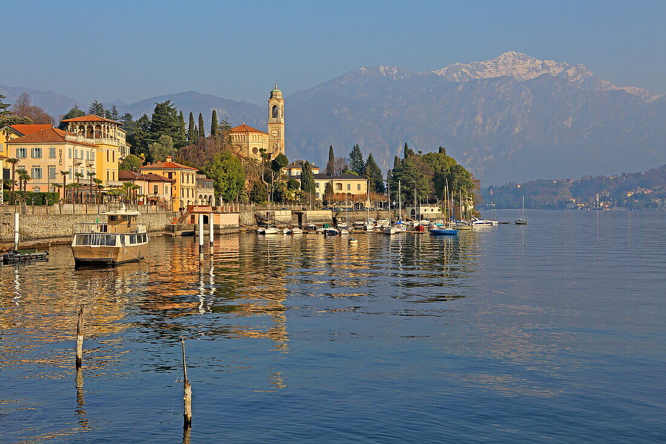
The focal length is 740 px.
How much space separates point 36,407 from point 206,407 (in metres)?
5.95

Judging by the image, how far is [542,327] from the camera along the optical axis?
4216 centimetres

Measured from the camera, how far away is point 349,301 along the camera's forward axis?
51.8 metres

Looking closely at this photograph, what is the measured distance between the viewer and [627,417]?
26.0 m

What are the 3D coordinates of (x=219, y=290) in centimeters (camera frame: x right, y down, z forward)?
(-873, 526, 5700)

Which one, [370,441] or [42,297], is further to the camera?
[42,297]

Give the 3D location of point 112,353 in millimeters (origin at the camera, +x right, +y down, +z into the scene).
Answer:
(-10279, 6119, 34531)

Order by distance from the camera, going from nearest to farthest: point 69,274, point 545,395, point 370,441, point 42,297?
point 370,441, point 545,395, point 42,297, point 69,274

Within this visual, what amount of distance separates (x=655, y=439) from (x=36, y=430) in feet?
65.8

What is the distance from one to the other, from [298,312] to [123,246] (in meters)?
32.0

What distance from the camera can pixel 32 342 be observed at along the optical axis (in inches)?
1437

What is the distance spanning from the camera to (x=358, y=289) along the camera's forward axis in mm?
58688

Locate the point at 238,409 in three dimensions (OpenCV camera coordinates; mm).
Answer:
(-3391, 6760, 26703)

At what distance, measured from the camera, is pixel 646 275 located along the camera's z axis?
226 ft

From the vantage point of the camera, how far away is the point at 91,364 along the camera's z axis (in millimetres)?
32375

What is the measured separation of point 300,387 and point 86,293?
29.6 metres

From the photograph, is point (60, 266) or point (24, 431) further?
point (60, 266)

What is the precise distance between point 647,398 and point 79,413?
2092cm

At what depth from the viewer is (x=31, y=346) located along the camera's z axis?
3553 centimetres

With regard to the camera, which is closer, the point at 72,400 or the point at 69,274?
the point at 72,400

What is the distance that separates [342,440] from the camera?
23.9m

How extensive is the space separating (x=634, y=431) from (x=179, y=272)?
166ft

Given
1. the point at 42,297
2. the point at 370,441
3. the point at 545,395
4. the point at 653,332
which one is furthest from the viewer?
the point at 42,297
